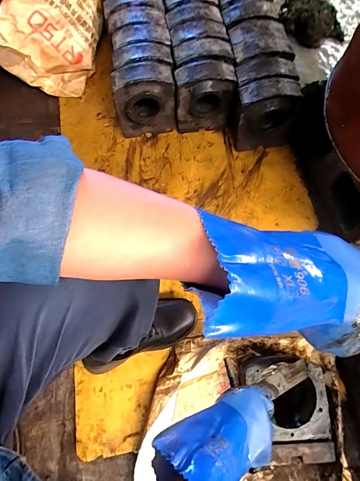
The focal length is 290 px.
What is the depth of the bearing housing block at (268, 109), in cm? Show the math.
Edge pixels: (268, 77), (268, 147)
Real size ≈ 18.8 cm
Size in the image = 147 − 77 = 70 px
Depth = focal length × real size ÷ size in the image = 290 × 18.8 ÷ 70 = 77.9 cm
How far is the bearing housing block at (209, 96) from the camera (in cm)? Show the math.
Edge pixels: (208, 59), (208, 130)
Real size ≈ 19.9 cm
Size in the image = 130 − 59 = 71 px
Depth = focal length × real size ÷ size in the image = 290 × 19.9 ÷ 71 = 81.3 cm
